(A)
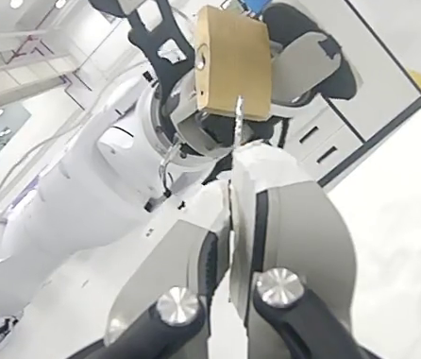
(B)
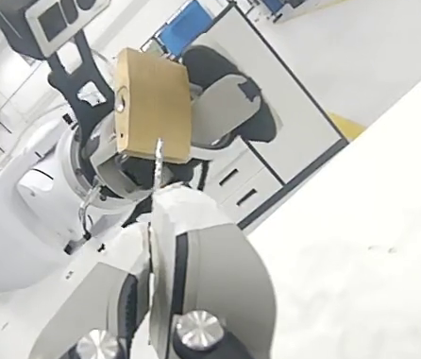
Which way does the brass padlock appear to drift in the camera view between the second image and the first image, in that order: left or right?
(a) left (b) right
(b) right
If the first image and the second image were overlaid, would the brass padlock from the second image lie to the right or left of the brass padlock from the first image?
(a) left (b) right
(a) left
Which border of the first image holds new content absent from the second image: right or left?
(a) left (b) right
(a) left
